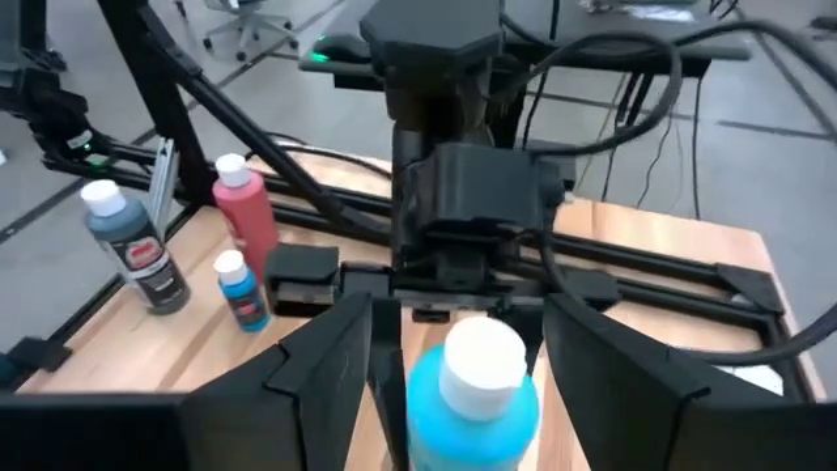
Operator: In 'from the camera, the white cap near column 484, row 364 is on the ___ of the paint bottle near column 120, row 226', which option is incorrect, left or right?
Robot: Left.
Operator: If the photo were mistakenly rotated 180 degrees and then flipped left-to-right, which side of centre would the paint bottle near column 120, row 226 be on, left or right?
Robot: Left.
